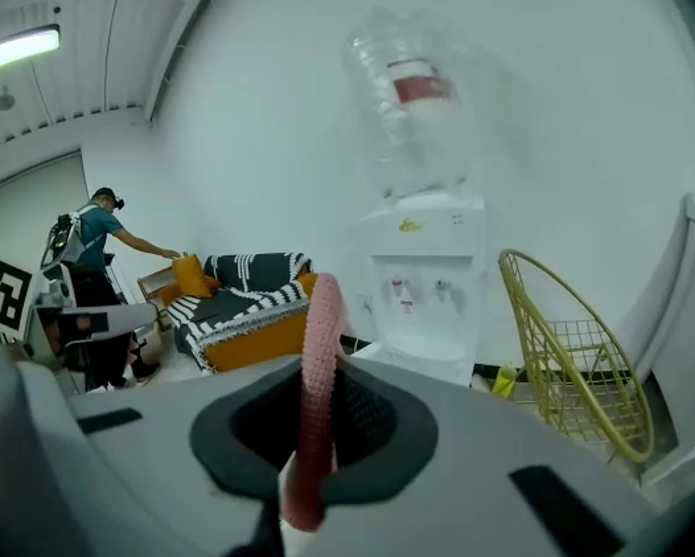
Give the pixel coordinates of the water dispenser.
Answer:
(426, 278)

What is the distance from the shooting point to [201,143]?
1136mm

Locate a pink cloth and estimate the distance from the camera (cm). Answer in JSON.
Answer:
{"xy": [316, 383], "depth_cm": 8.4}

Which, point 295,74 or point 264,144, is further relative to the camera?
point 264,144

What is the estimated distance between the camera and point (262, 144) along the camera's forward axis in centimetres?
86.4

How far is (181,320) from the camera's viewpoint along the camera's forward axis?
3.869 feet

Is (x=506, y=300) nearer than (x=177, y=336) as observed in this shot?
Yes

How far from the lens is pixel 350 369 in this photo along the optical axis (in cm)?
8.6

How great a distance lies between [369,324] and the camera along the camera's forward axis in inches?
41.90

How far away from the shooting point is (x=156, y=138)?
5.002ft

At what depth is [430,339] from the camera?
1.927 ft

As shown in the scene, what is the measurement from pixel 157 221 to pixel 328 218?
8.055ft

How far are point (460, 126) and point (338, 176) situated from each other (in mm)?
494

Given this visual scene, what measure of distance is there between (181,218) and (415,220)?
9.049ft

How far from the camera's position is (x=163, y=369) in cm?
119.5

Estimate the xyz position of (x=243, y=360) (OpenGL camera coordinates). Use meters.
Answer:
(-0.409, -0.340, -0.719)

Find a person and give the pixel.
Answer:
(99, 245)

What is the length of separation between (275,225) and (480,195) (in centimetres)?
99.9

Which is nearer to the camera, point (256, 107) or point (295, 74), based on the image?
point (295, 74)

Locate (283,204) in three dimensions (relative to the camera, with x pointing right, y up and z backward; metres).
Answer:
(-0.337, 0.392, -0.975)
